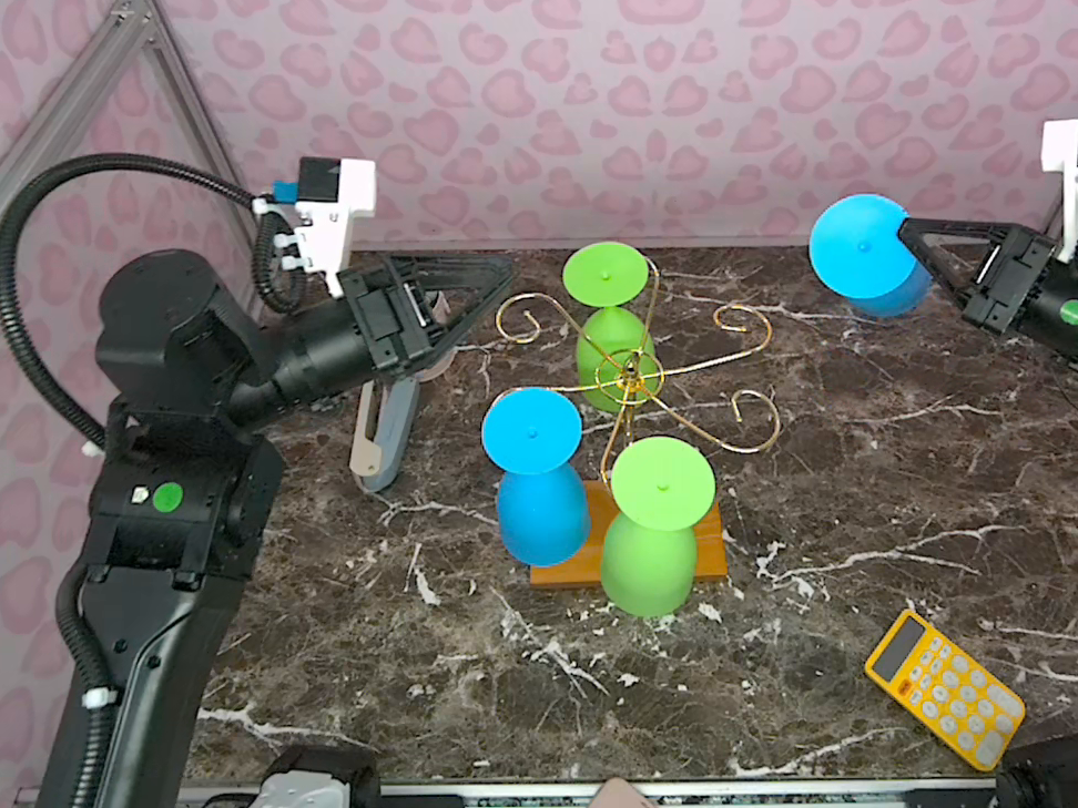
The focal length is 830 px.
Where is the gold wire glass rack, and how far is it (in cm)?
(637, 375), 68.7 cm
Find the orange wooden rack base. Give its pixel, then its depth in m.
(710, 543), 0.918 m
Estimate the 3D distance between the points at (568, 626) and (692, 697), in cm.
14.5
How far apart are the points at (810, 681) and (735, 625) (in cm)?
9.0
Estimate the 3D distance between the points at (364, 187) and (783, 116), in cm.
72.3
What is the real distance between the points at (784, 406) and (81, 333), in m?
0.805
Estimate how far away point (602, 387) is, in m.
0.679
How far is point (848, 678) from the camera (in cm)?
84.3
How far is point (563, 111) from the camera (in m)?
1.087
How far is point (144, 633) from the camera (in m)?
0.408
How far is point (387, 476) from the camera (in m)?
0.963
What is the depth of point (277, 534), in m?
0.949
